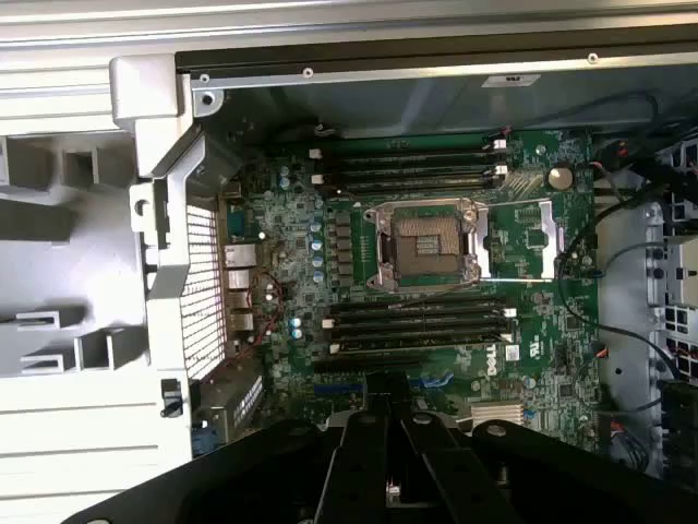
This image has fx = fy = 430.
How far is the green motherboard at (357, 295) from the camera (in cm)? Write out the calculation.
True size: about 25.9 cm
Edge pixels: (246, 298), (557, 290)
Apparent size = sqrt((557 - 246)^2 + (298 - 290)^2) = 311 px
Depth = focal length * true size / apparent size = 430 * 25.9 / 311 = 35.8 cm
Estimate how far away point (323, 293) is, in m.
0.36
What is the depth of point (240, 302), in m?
0.34
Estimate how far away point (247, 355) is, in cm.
35.5
